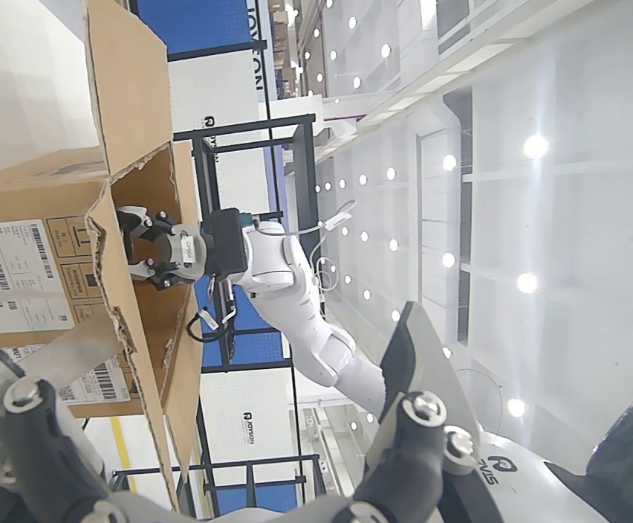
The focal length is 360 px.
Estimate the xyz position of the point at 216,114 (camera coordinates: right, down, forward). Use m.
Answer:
(-0.856, -1.286, 3.071)

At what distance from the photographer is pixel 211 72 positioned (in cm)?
301.3

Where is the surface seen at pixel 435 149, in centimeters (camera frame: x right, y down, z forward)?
(168.5, -162.0, 577.3)

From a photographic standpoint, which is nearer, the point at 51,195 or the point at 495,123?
the point at 51,195

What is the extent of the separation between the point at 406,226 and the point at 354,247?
134.3cm

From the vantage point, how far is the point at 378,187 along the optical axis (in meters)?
6.75

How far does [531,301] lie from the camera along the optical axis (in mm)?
4760

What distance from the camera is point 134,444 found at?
74.56 inches

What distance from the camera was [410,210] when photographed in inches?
241.78

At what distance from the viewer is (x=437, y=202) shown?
579.0 centimetres

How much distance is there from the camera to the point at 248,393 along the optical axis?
3.44m

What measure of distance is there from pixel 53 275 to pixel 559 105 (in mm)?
5319

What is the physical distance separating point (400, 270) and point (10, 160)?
6.34m

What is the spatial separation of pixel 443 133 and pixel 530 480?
5.75 metres

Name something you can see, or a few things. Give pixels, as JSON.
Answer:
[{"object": "box", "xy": [183, 341]}]

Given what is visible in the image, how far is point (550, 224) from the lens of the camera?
4.55 metres

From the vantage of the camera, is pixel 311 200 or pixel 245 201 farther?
pixel 245 201

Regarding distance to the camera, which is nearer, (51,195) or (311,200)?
(51,195)
